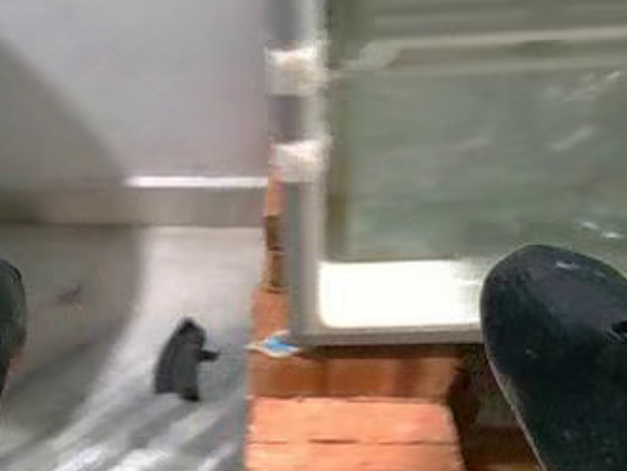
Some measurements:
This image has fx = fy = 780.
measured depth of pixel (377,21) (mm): 674
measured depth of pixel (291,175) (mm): 625
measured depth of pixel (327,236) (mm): 789
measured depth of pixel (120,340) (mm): 1048
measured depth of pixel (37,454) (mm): 916
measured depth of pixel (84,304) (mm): 1098
